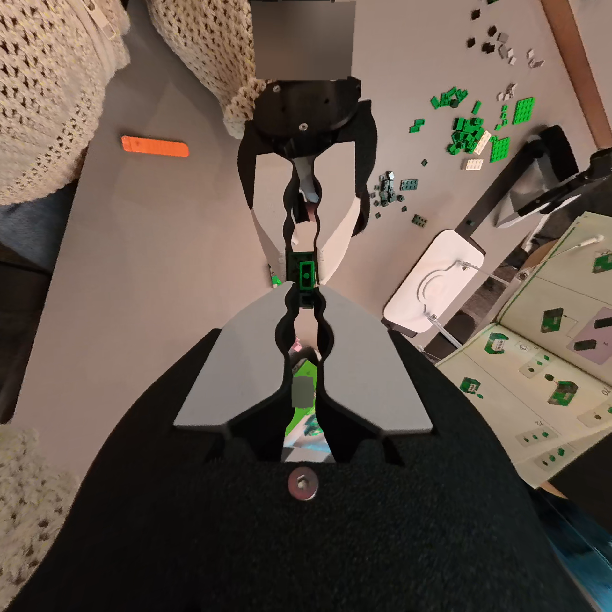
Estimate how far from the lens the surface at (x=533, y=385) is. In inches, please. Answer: 14.4in.
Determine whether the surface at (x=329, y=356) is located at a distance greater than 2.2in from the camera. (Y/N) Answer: Y.
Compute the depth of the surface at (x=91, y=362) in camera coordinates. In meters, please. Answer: Approximately 0.444m.
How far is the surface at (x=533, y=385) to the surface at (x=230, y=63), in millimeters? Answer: Around 539mm.
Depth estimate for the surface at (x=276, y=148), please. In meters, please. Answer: I'd estimate 0.183m.
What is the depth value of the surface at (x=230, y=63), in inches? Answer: Approximately 9.7in.
